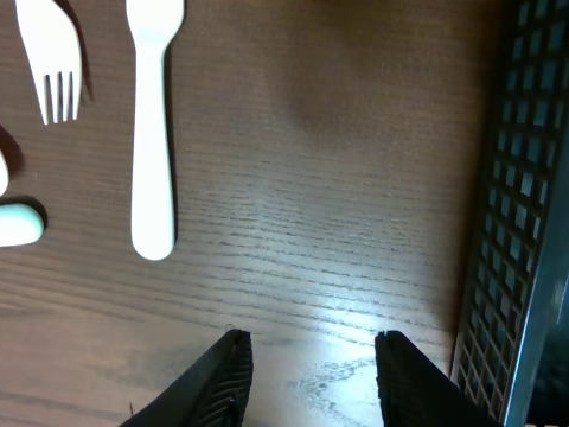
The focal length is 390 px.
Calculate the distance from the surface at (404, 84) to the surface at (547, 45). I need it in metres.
0.065m
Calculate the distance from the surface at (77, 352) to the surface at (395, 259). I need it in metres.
0.197m
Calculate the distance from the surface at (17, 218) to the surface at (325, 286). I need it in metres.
0.166m
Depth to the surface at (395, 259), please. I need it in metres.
0.202m
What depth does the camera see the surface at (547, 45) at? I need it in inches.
4.6in
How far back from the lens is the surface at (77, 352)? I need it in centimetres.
23.9cm
